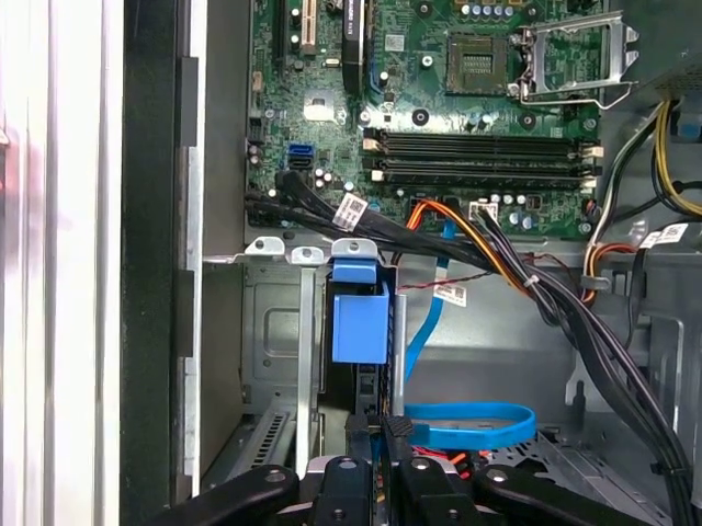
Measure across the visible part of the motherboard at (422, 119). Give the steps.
Actual size: about 24.7 cm
Edge pixels: (248, 119), (598, 119)
Size in the image = 598 - 248 = 350 px
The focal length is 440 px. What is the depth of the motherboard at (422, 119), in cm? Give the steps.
Depth = focal length * actual size / size in the image = 440 * 24.7 / 350 = 31.1 cm
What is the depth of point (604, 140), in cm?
31.6
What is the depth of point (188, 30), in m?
0.16
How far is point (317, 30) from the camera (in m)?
0.30
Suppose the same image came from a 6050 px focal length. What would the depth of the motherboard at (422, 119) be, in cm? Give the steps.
Depth = focal length * actual size / size in the image = 6050 * 24.7 / 350 = 427.0 cm
